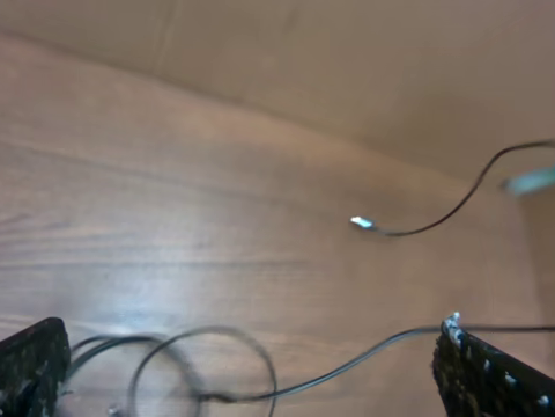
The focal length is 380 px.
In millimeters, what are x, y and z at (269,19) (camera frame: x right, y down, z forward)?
(-11, -248, 491)

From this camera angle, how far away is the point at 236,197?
0.591 meters

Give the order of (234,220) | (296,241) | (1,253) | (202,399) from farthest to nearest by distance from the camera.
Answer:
1. (296,241)
2. (234,220)
3. (202,399)
4. (1,253)

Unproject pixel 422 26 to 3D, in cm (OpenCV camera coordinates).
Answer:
(19.0, -23.9, 50.1)

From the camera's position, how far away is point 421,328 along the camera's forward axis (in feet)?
2.242

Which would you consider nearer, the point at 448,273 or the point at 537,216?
the point at 448,273

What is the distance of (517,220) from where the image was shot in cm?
92.8

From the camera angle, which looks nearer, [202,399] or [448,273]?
[202,399]

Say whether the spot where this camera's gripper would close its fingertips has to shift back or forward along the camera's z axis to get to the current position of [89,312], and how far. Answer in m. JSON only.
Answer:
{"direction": "forward", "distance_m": 0.352}

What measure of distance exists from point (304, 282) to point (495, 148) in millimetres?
496

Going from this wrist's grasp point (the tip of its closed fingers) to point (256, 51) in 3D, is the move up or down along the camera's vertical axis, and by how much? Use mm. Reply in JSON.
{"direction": "up", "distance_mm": 261}

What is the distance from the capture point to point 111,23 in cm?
49.6

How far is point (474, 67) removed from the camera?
0.570 metres

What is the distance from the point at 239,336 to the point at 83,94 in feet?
1.357

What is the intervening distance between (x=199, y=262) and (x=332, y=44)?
0.360 m

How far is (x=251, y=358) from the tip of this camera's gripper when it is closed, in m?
0.464

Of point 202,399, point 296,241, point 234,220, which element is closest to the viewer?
point 202,399

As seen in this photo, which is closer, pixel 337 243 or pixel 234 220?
pixel 234 220

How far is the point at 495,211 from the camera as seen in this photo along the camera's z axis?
89.8 cm

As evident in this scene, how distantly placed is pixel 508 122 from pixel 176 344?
26.54 inches

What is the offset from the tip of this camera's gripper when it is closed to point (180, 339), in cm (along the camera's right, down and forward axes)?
(-12.2, 13.9, 39.3)

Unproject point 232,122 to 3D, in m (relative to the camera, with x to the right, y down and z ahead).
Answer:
(-0.076, -0.146, 0.633)

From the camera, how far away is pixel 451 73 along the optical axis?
58.3 centimetres

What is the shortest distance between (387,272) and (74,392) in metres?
0.518

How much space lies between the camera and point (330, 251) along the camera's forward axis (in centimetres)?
64.3

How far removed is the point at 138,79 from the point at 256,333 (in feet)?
1.397

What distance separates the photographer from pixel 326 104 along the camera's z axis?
65.6cm
